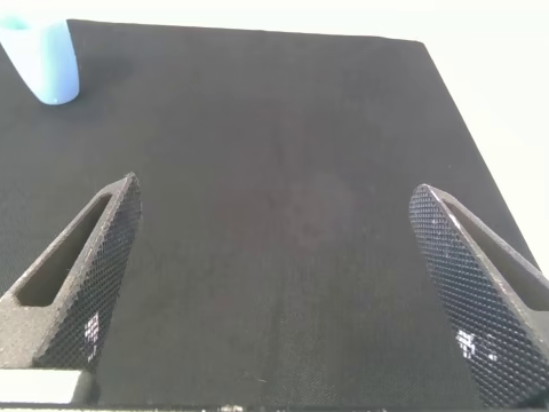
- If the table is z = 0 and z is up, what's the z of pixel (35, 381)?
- Its height is 8.6 inches.
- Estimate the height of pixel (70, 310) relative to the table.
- Its height is 8.3 inches.
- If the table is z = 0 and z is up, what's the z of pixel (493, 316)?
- It's 8.2 inches up.
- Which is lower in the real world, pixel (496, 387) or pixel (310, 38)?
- Pixel (310, 38) is lower.
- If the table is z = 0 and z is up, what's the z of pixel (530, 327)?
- Its height is 8.6 inches.
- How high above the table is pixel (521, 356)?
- Its height is 8.3 inches.
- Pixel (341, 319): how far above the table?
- Its height is 0.0 inches.
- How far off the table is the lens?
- It's 11.4 inches up.
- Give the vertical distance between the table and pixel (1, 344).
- Its height is 8.5 inches.
